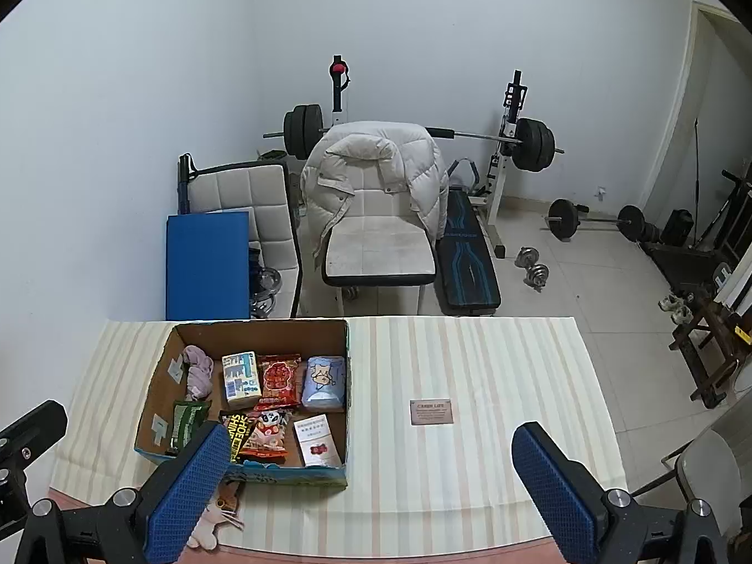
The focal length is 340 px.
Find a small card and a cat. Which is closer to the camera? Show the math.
Small card: pixel (431, 411), depth: about 57.1 cm
Cat: pixel (215, 516), depth: about 44.4 cm
Compare the depths: 44.4 < 57.1
Answer: cat
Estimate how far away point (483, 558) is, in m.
0.408
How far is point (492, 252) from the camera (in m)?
1.946
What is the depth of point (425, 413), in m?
0.568
